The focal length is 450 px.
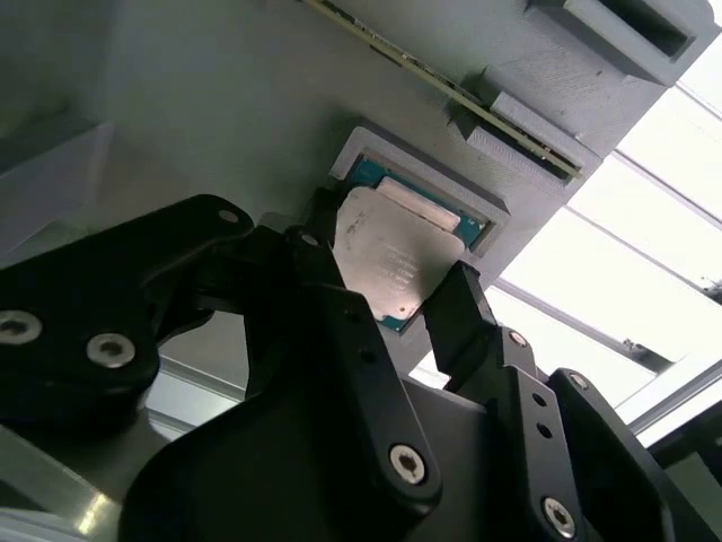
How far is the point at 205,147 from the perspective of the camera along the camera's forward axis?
14.6cm

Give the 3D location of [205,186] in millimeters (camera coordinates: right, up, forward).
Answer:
(-53, 28, 153)

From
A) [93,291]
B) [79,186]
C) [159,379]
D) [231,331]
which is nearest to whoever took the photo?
[93,291]

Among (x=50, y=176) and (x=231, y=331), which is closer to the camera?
(x=50, y=176)

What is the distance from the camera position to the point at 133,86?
5.36 inches

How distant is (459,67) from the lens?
0.129 meters

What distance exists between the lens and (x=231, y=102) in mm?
138

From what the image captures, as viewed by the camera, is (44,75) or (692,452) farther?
(692,452)

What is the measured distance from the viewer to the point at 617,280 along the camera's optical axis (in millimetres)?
175

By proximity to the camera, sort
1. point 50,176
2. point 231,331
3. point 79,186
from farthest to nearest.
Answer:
point 231,331 → point 79,186 → point 50,176

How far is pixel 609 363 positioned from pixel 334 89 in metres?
0.166

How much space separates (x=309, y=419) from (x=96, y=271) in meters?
0.044

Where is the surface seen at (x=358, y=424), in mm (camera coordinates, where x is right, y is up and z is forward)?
(0, -23, 66)

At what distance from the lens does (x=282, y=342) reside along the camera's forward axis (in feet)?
0.313

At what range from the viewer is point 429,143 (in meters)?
0.142

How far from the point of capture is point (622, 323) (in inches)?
7.33

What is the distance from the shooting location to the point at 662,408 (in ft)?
0.691

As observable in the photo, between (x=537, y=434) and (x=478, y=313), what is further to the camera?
(x=478, y=313)

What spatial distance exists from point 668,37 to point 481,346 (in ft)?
0.289

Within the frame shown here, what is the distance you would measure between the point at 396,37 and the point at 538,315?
122 millimetres

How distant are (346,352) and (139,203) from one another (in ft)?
0.379

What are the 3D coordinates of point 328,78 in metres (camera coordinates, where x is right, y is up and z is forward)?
(-0.009, 0.057, 0.133)

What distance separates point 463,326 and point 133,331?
0.094 meters
